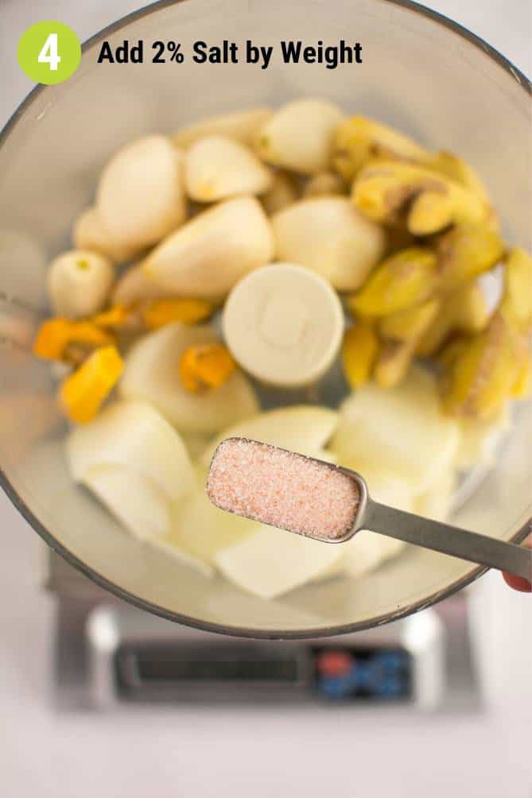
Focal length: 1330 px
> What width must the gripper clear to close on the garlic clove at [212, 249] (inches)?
1.0
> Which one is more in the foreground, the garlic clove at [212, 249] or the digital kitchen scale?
garlic clove
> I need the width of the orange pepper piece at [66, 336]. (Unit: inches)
0.5
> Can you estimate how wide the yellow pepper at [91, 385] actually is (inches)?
0.5
